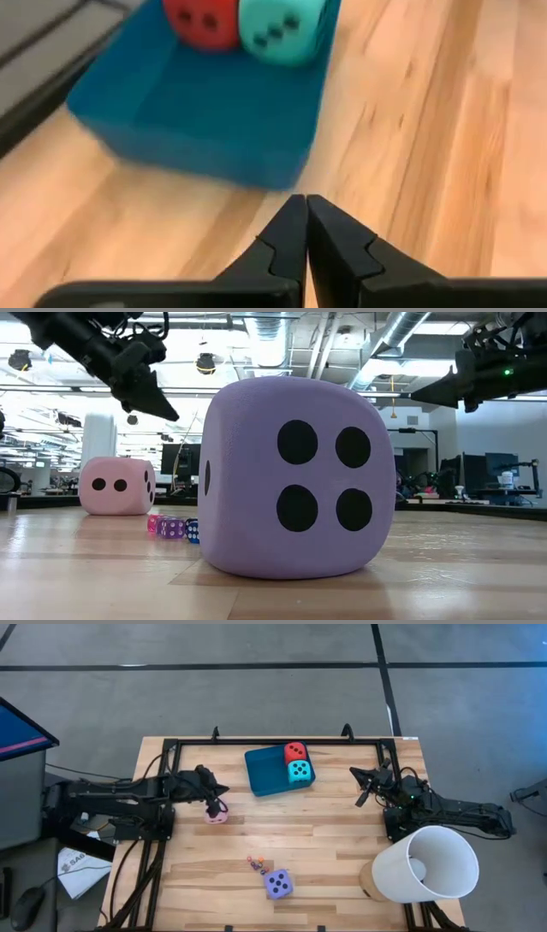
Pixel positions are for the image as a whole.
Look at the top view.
The left/right displacement of the turquoise die at (285,8) relative to the tool tip is 0.4 cm left.
From the viewpoint of this photo, the turquoise die at (285,8) is 31.8 cm away.
The side offset from the fingertips to the teal tray at (203,112) works out to 8.3 cm left.
